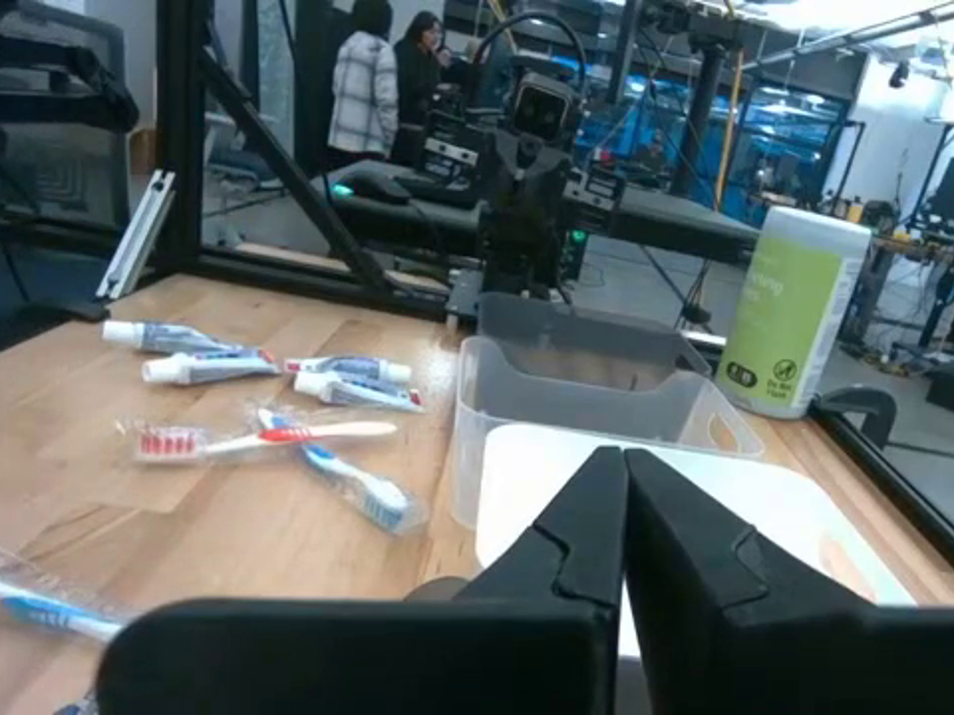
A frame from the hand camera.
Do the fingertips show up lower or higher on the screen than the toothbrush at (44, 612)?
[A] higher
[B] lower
[A] higher
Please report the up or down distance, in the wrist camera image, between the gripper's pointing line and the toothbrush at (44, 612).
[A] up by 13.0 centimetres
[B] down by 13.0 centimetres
[B] down by 13.0 centimetres
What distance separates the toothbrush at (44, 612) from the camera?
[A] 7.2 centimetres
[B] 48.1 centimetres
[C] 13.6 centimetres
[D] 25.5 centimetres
[D] 25.5 centimetres
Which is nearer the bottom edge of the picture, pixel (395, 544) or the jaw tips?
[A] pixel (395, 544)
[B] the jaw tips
[A] pixel (395, 544)
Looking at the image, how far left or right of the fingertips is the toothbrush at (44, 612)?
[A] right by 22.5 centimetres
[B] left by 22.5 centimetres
[B] left by 22.5 centimetres
